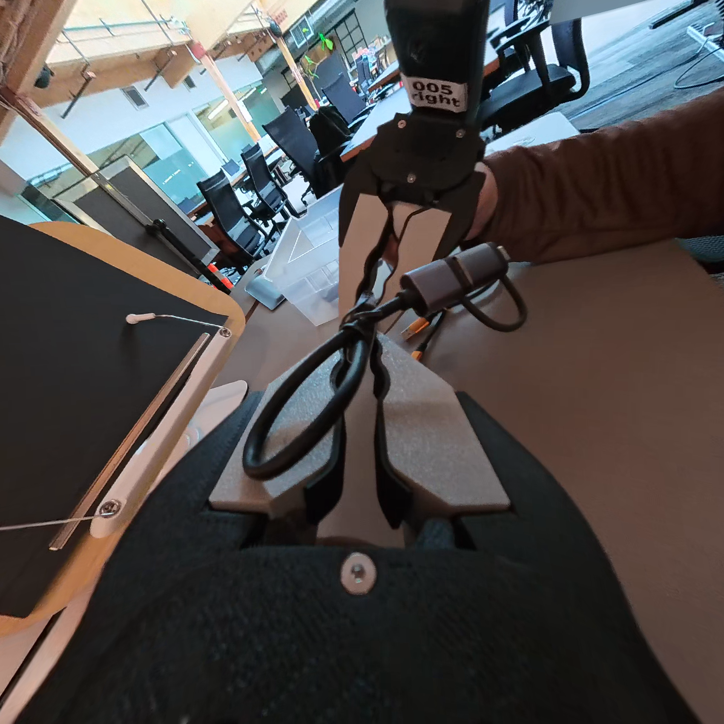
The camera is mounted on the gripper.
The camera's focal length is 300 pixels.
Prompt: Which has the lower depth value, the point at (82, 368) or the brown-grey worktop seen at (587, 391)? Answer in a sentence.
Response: The brown-grey worktop seen at (587, 391) is the nearer one.

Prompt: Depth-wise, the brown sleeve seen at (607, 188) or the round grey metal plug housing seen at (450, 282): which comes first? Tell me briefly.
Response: The round grey metal plug housing, it seems.

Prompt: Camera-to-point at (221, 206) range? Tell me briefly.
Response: Estimated at 251.0 centimeters.

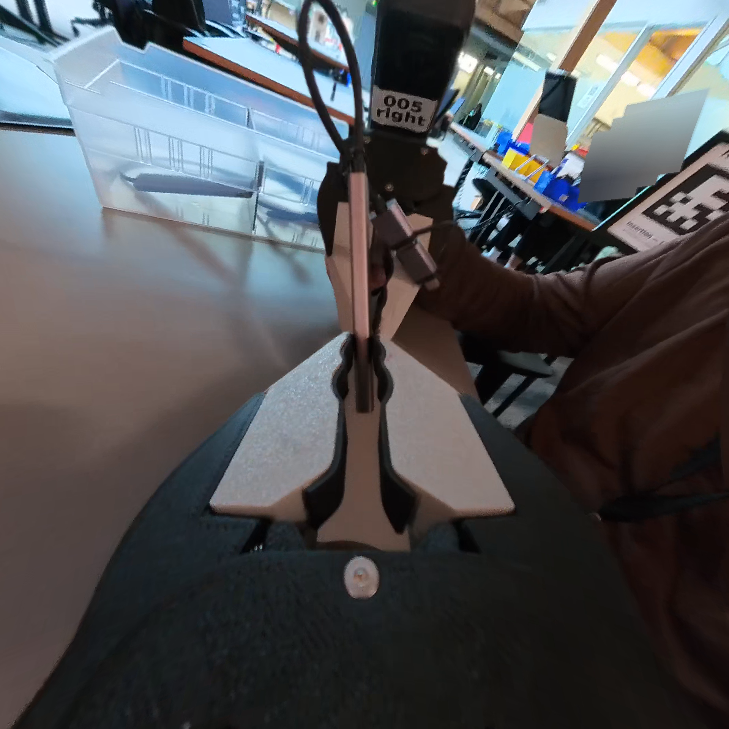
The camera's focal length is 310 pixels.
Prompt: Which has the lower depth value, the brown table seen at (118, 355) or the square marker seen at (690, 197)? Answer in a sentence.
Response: The brown table is the nearer one.

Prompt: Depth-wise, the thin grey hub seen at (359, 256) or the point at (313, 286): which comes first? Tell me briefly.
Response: The thin grey hub seen at (359, 256), it seems.

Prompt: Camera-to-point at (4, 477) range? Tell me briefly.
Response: Estimated at 13.7 centimeters.

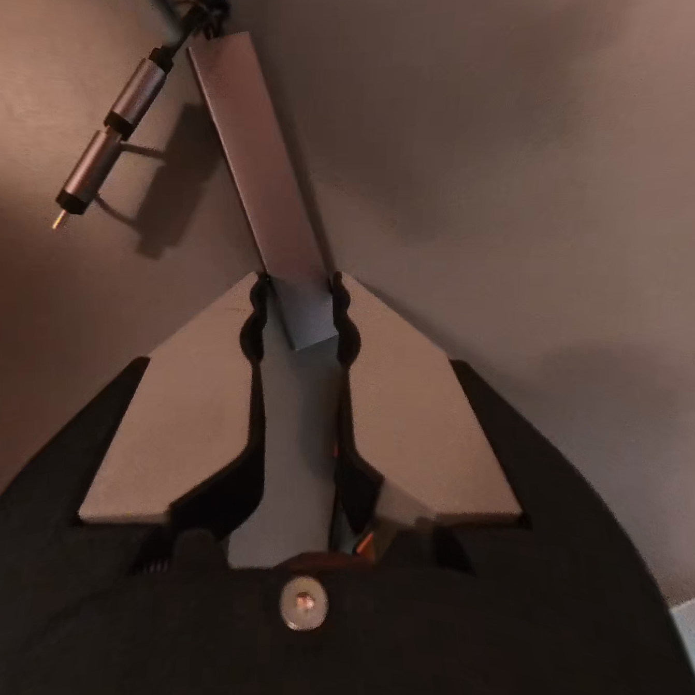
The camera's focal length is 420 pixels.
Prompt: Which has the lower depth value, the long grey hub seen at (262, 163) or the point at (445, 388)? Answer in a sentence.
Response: The point at (445, 388) is the nearer one.

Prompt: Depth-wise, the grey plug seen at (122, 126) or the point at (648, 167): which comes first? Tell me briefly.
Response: The grey plug seen at (122, 126), it seems.

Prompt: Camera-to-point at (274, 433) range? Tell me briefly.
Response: Estimated at 16.9 centimeters.

